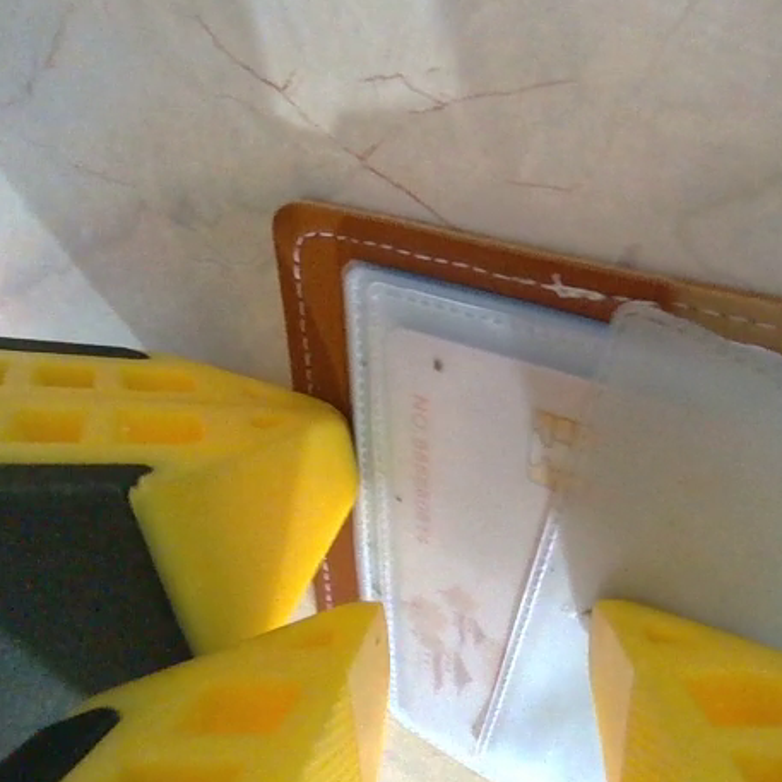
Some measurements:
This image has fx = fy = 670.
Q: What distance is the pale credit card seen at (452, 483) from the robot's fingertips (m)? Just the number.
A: 0.022
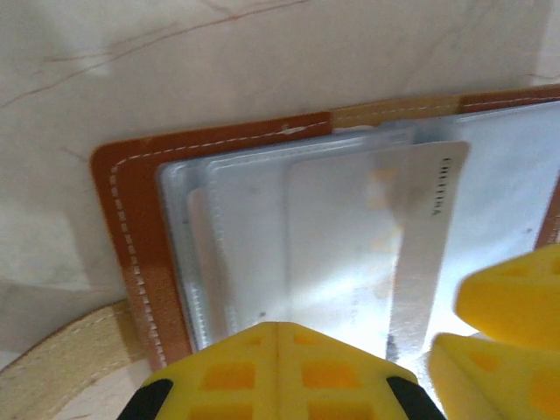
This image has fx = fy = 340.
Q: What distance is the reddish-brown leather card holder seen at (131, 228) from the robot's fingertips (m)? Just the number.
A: 0.048
